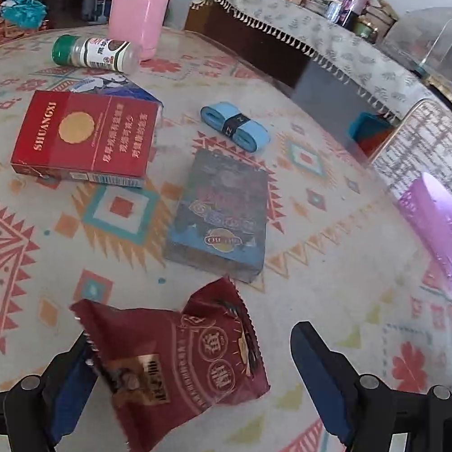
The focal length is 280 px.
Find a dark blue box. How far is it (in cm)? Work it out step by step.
Position in the image: (220, 212)
Endpoints: (178, 201), (266, 227)
Apparent size = sqrt((266 - 178)**2 + (227 - 201)**2) = 92 px
Real size ~ 5.4 cm
Depth = focal length * real size / apparent size = 280 * 5.4 / 92 = 16.4 cm
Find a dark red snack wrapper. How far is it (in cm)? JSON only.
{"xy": [184, 361], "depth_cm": 9.7}
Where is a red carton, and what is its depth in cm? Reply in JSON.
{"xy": [86, 136], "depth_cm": 14.8}
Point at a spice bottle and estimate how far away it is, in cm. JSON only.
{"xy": [96, 52], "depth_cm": 22.9}
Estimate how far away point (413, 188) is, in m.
0.30
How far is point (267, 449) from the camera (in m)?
0.11
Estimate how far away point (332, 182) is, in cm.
24.4
